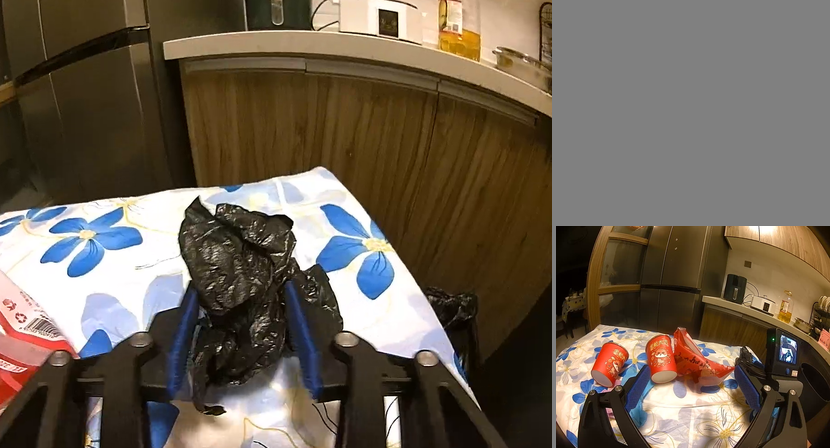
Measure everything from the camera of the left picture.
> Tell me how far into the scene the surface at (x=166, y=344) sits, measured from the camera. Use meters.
0.075
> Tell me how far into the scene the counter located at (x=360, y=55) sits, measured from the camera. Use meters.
0.457
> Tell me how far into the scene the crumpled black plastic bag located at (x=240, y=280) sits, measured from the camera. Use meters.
0.111
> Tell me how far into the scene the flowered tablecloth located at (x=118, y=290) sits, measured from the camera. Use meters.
0.162
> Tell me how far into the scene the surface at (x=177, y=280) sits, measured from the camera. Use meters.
0.181
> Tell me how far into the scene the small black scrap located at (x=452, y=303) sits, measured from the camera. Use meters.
0.574
